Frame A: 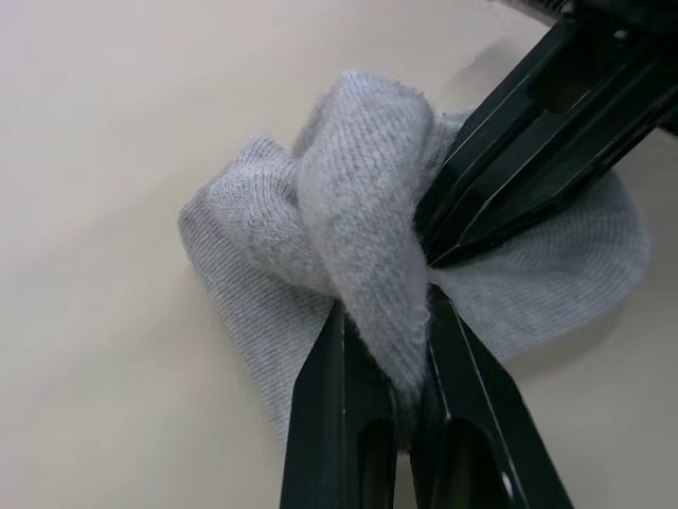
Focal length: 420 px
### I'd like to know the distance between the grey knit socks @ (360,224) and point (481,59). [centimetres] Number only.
13.9

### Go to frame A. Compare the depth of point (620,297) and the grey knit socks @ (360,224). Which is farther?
point (620,297)

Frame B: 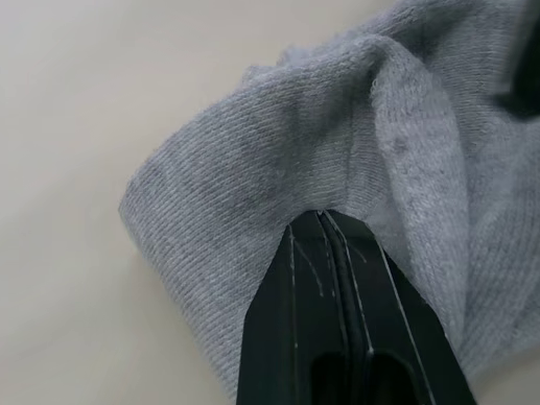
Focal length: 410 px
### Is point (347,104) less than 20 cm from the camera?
Yes

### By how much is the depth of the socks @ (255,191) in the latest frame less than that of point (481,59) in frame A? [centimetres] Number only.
7.7

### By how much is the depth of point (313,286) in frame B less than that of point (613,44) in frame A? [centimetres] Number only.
3.5

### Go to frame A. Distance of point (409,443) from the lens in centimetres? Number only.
6.5

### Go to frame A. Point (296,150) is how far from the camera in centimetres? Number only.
10.5

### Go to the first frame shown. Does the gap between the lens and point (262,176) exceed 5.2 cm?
Yes

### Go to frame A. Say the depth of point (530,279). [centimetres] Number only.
9.8

